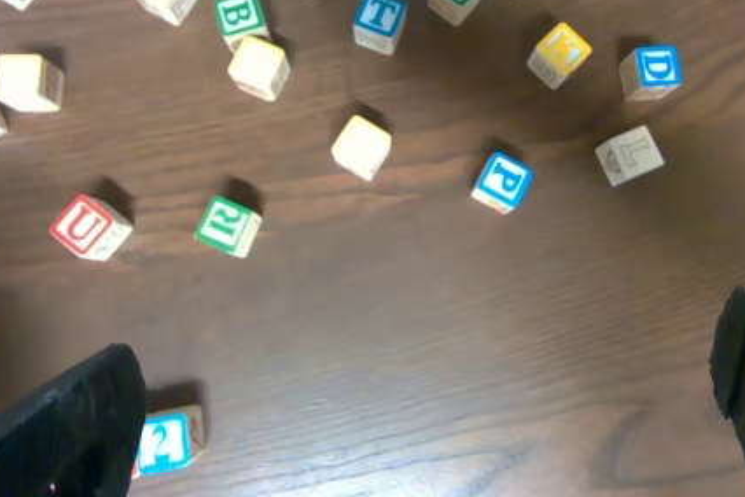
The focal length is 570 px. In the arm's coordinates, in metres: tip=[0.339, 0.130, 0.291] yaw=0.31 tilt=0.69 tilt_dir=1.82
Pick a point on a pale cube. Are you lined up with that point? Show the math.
Pale cube: at (628, 154)
Going straight down, the gripper lands at: (400, 344)
Error right in the picture ~ 0.156 m
Error up in the picture ~ 0.126 m
Picture right, in the arm's axes = (cos(yaw), sin(yaw)) = (cos(0.31), sin(0.31)) = (0.952, 0.305)
Picture up, in the arm's axes = (-sin(yaw), cos(yaw)) = (-0.305, 0.952)
Move = error right * picture right + error up * picture up = 0.156 * (0.952, 0.305) + 0.126 * (-0.305, 0.952) = (0.110, 0.168) m
New position = tip + move = (0.339, 0.130) + (0.110, 0.168) = (0.449, 0.298) m
Length of the move = sqrt(0.110**2 + 0.168**2) = 0.201 m
Lined up (within 0.02 m)? 0.201 >= 0.02, so no
